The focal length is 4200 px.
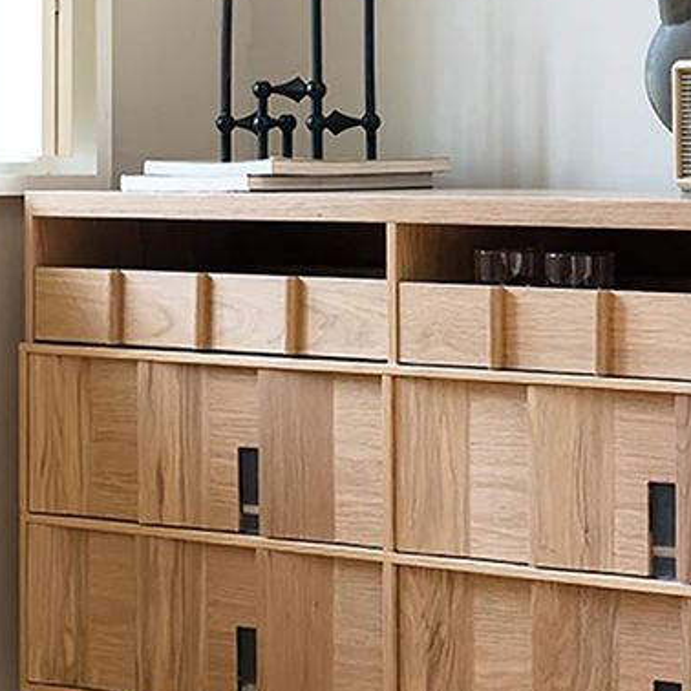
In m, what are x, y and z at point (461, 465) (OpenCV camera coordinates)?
(0.14, 0.14, 4.93)

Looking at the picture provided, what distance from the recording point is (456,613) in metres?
4.95

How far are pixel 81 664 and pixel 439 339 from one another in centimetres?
98

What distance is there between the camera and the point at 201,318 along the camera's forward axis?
212 inches

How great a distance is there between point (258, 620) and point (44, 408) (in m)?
0.57

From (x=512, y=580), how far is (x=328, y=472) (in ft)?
1.31

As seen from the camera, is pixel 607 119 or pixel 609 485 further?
pixel 607 119

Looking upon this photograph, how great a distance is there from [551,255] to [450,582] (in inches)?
16.0

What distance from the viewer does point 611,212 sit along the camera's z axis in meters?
4.68

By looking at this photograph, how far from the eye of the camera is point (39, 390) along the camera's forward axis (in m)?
5.74

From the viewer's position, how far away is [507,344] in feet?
15.9

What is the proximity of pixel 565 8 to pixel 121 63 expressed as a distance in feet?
2.63

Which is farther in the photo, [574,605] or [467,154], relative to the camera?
[467,154]

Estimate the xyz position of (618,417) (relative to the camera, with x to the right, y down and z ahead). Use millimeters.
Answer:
(303, 80, 4658)

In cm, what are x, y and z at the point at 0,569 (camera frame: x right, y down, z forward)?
(-49, 32, 602)

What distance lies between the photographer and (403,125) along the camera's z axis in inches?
237

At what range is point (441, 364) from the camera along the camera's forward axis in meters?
4.95

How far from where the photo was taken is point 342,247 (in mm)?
5951

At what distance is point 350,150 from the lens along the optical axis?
6.16m

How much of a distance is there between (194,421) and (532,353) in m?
0.77
